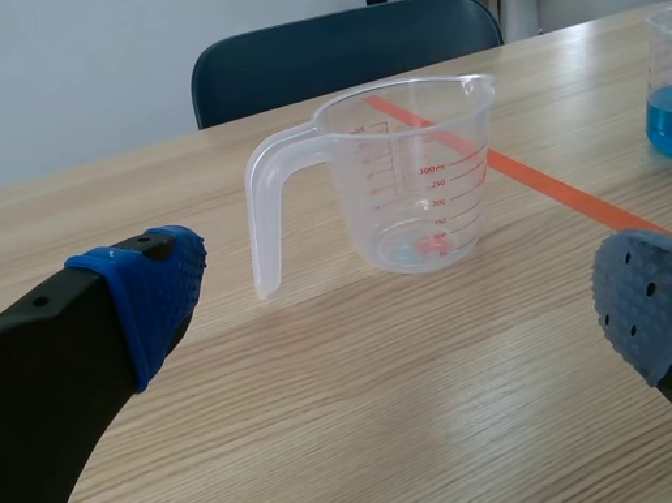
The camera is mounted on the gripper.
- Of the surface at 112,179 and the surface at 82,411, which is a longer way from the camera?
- the surface at 112,179
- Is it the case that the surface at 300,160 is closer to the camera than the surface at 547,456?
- no
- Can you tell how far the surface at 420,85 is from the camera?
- Around 295mm.
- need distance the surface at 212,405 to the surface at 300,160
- Approximately 121mm.
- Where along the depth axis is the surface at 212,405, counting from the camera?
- Depth: 231mm.
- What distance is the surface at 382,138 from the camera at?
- About 229mm.
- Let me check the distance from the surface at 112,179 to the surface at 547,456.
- It's about 485mm.
